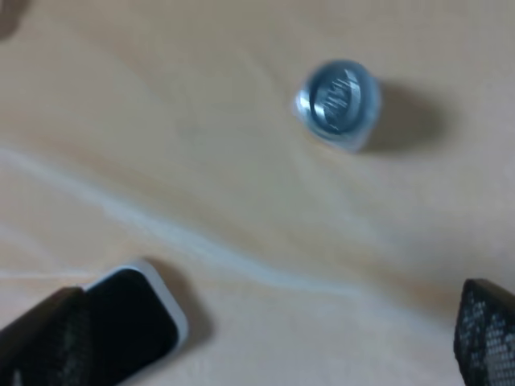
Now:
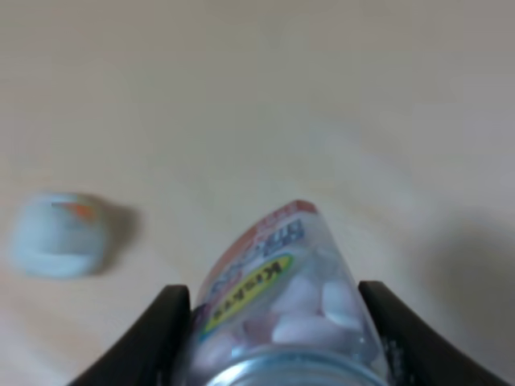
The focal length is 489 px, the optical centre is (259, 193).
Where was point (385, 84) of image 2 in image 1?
out of view
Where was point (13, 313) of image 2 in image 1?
out of view
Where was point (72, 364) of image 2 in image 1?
[7, 136]
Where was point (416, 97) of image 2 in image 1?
out of view
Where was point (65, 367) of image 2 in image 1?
[2, 139]
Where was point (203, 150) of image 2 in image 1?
out of view
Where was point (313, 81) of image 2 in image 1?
out of view
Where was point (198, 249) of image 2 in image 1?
[109, 20]
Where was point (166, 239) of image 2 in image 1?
[80, 13]
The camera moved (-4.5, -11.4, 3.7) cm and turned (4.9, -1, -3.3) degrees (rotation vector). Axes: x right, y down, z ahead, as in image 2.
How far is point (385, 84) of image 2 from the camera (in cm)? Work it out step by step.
Match in image 1: out of view, so can't triangulate
Estimated depth ≈ 25.7 cm
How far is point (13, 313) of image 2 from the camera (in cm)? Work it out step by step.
Match in image 1: out of view, so can't triangulate
Estimated depth ≈ 28.1 cm
